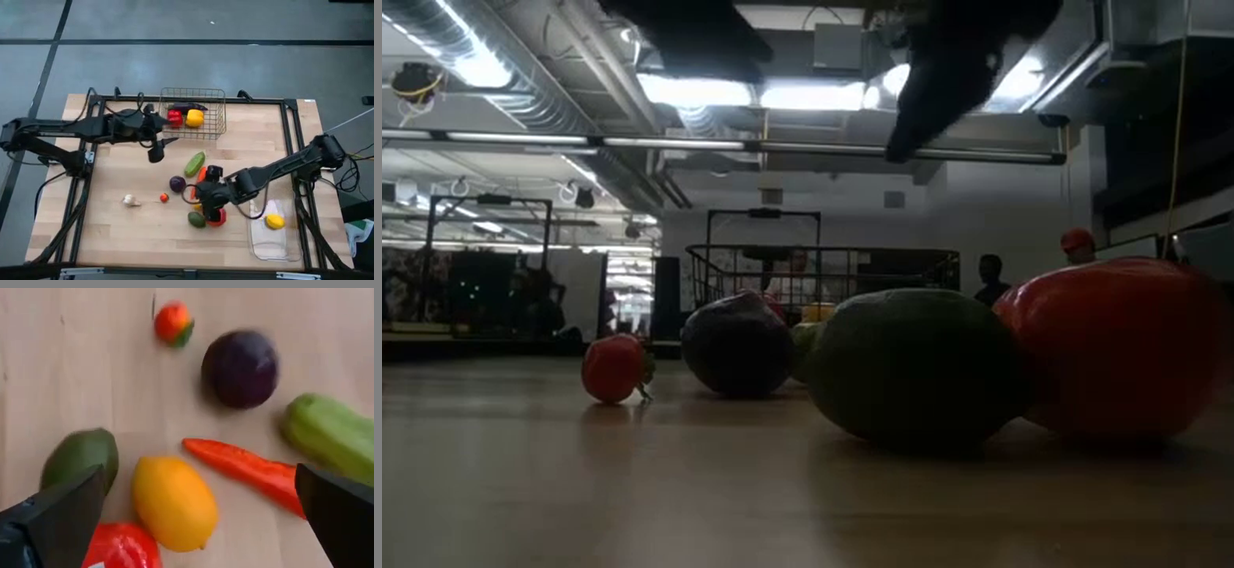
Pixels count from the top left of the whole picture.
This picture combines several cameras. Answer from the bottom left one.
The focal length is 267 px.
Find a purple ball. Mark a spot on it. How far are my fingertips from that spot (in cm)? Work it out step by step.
Where the fingertips would meet: pixel (197, 480), depth ~ 10.9 cm
Purple ball: pixel (239, 368), depth ~ 19.6 cm
Forward = object depth - fingertip depth = 19.6 - 10.9 = 8.7 cm
Right of the fingertips ~ 4.0 cm
Down from the fingertips ~ -6.8 cm
Straight-line distance = sqrt(forward**2 + right**2 + down**2) = sqrt(8.7**2 + 4.0**2 + (-6.8)**2) = 11.7 cm
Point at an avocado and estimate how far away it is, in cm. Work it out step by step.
Position in the image: (81, 457)
Edge pixels: (49, 457), (118, 462)
Apparent size = sqrt((118 - 49)**2 + (462 - 457)**2) = 69 px
Physical size ~ 4.9 cm
Depth = focal length * physical size / apparent size = 267 * 4.9 / 69 = 19.0 cm
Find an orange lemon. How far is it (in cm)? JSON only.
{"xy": [174, 500], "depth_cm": 17.8}
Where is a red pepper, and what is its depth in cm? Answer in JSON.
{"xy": [122, 554], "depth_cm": 16.8}
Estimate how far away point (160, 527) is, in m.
0.18
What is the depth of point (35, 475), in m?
0.22
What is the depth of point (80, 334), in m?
0.24
